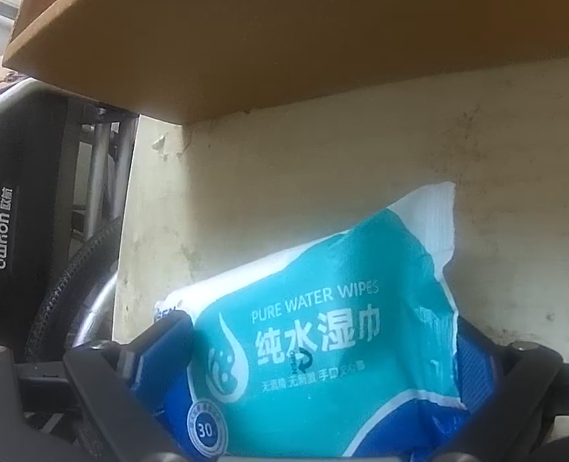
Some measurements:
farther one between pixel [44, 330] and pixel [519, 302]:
Pixel [44, 330].
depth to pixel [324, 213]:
22.1 cm.
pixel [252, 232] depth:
24.9 cm.
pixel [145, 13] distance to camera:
16.1 cm.
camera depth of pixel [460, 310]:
17.3 cm.
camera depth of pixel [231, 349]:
12.5 cm.
